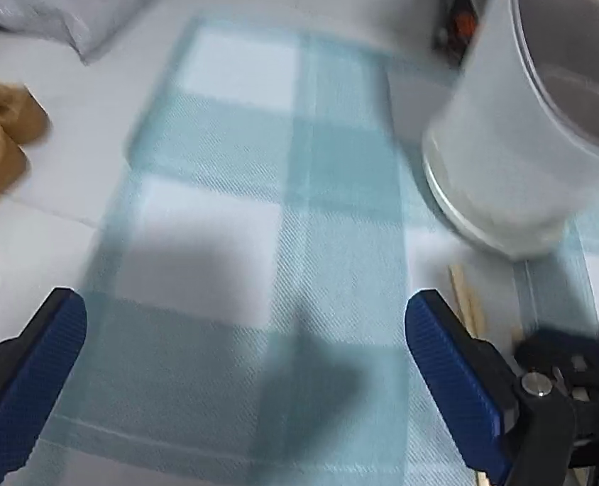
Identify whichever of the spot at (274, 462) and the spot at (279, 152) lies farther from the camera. The spot at (279, 152).
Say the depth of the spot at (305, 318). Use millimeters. 208 millimetres.
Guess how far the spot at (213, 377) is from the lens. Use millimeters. 184 millimetres.
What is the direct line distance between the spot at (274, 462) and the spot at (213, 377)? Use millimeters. 47 millimetres.
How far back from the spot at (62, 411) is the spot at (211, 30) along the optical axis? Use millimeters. 141 millimetres.
